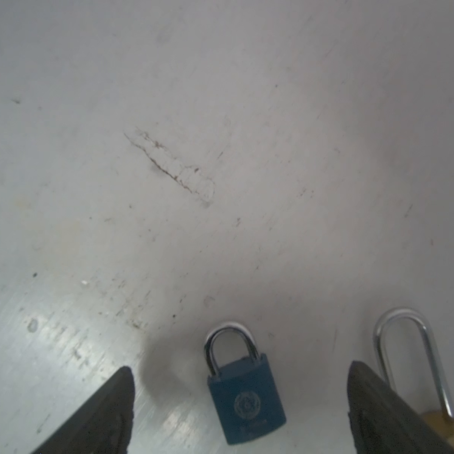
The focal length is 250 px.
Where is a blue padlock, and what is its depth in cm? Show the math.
Position in the image: (245, 401)
Edge pixels: (210, 390), (270, 371)
Size in pixels = √((270 − 210)² + (390 − 371)²) = 63 px
Actual size ≈ 2.4 cm
Distance = focal length × actual size ÷ size in pixels = 250 × 2.4 ÷ 63 = 9.5 cm
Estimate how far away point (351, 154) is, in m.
0.107
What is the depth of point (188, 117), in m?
0.102
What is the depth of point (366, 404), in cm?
7.8
